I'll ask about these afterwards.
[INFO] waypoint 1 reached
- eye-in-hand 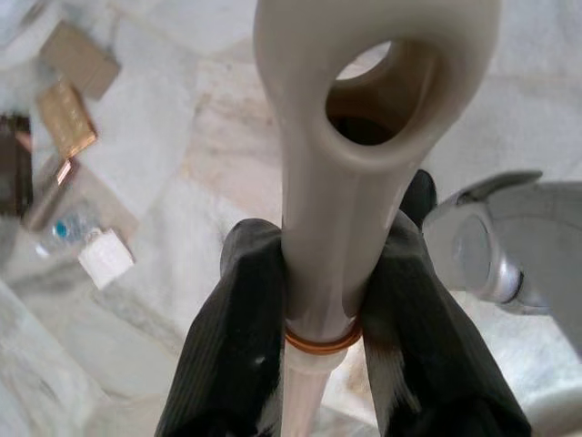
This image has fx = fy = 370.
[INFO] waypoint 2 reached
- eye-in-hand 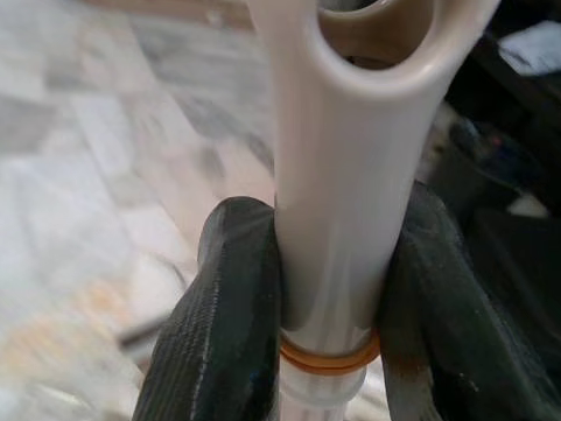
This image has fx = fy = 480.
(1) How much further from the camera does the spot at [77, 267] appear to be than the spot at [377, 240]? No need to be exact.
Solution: roughly 92 cm
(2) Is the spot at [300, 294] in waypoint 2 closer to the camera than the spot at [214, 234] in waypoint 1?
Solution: yes
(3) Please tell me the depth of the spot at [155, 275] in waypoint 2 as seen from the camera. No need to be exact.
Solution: roughly 103 cm
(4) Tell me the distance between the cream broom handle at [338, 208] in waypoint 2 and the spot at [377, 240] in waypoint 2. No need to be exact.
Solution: roughly 1 cm
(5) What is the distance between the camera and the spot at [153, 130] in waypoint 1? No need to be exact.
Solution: roughly 72 cm
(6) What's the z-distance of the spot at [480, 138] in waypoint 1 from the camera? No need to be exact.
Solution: roughly 61 cm
